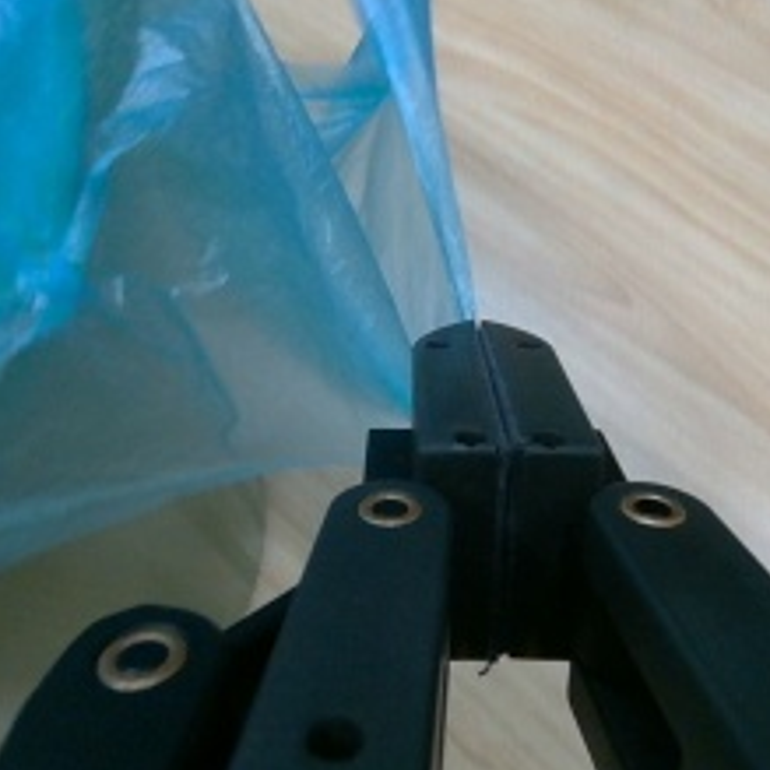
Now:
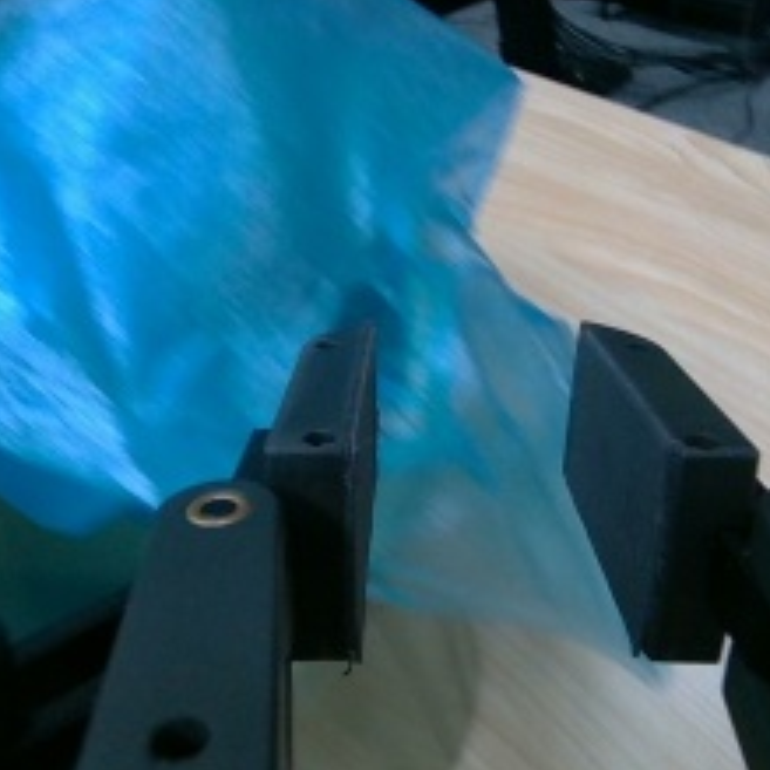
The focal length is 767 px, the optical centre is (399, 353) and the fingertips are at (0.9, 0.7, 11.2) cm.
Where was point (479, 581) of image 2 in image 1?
[277, 453]
